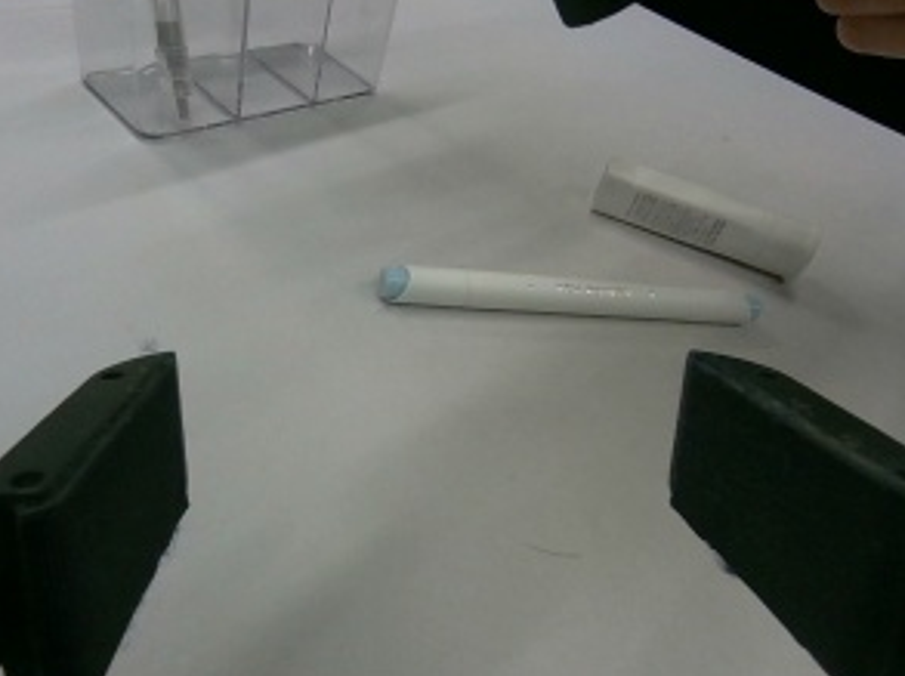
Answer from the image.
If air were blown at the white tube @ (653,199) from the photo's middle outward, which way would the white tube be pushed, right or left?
right
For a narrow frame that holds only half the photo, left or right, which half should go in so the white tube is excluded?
left
